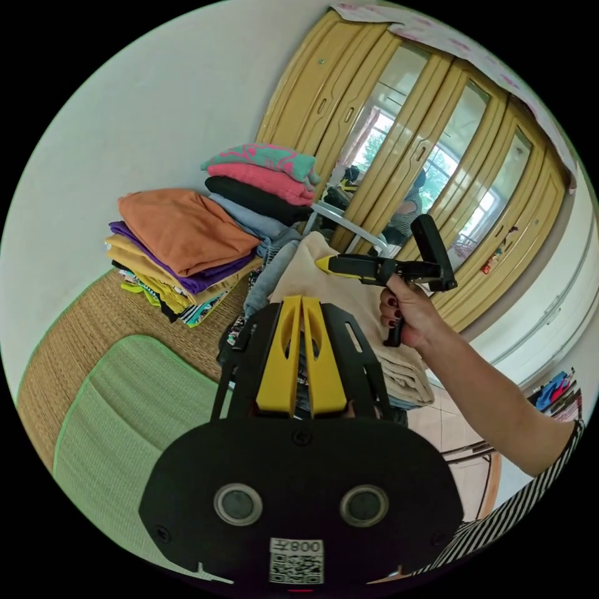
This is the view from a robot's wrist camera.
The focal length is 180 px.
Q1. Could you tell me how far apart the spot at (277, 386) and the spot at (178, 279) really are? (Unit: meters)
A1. 0.22 m

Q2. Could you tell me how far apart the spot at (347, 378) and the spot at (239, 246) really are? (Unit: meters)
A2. 0.28 m

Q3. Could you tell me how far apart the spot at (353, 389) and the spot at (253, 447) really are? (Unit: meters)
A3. 0.04 m

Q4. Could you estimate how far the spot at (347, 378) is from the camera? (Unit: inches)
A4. 3 in

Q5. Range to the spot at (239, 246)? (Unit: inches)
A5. 11 in

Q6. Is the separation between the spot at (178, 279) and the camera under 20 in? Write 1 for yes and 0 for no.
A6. 1

